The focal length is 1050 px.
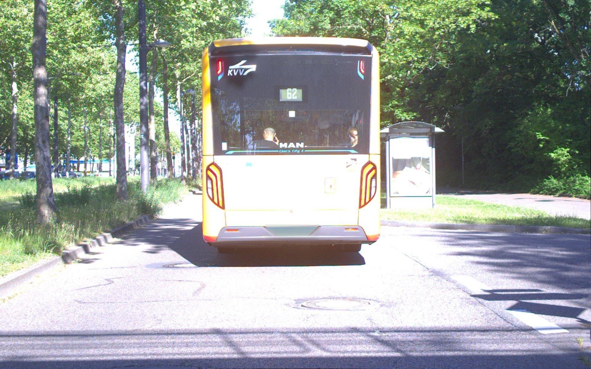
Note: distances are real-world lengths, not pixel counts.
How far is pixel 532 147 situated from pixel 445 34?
31.0 feet

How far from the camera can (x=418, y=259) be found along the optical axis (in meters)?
16.5

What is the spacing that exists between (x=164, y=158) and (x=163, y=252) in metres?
28.0

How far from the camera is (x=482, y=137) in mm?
53401

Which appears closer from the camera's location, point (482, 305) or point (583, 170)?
point (482, 305)

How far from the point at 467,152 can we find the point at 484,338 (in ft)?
181

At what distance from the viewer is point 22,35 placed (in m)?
67.0

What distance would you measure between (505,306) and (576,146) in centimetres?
3269

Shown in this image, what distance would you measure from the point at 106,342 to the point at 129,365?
1155 mm

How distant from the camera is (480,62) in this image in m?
48.6

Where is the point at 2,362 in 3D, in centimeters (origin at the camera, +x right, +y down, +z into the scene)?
(-225, 139, 814)

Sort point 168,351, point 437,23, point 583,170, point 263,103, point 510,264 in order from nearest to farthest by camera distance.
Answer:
point 168,351 → point 263,103 → point 510,264 → point 437,23 → point 583,170

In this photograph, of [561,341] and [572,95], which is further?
[572,95]

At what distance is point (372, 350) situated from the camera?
8651mm

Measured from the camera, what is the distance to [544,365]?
26.2 feet

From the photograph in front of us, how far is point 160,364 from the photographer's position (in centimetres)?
809

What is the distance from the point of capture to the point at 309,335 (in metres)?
9.46

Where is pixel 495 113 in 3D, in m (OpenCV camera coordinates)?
(9.47, -3.12, 49.44)

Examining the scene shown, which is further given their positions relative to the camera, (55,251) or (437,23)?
(437,23)

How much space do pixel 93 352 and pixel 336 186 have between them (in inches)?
244

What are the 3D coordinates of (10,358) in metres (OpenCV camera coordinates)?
(-2.26, 1.41, 8.42)

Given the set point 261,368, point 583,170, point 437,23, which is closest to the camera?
point 261,368

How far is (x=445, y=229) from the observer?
2365cm
